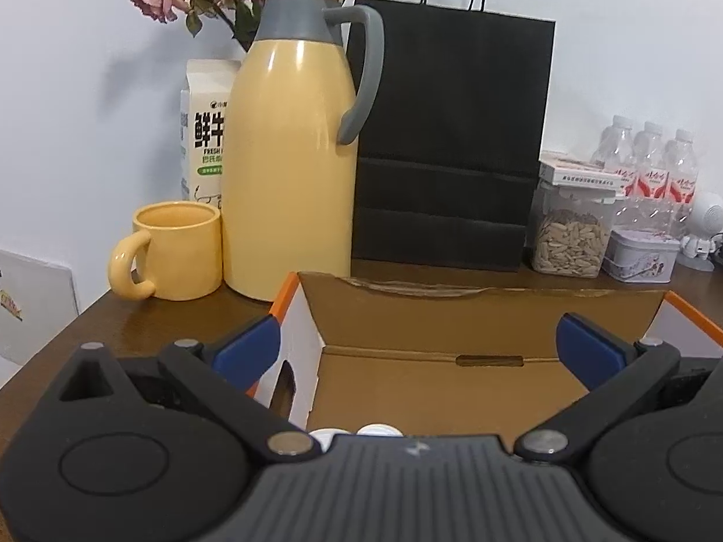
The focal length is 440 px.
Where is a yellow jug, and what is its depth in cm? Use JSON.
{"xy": [294, 118], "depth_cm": 36.6}
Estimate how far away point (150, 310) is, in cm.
34.5
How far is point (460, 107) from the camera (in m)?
0.515
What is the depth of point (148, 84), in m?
0.586
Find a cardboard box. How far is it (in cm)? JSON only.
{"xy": [423, 360], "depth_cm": 33.8}
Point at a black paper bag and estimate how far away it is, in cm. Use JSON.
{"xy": [449, 147], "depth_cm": 52.6}
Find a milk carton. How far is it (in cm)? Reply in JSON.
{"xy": [206, 89], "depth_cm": 42.9}
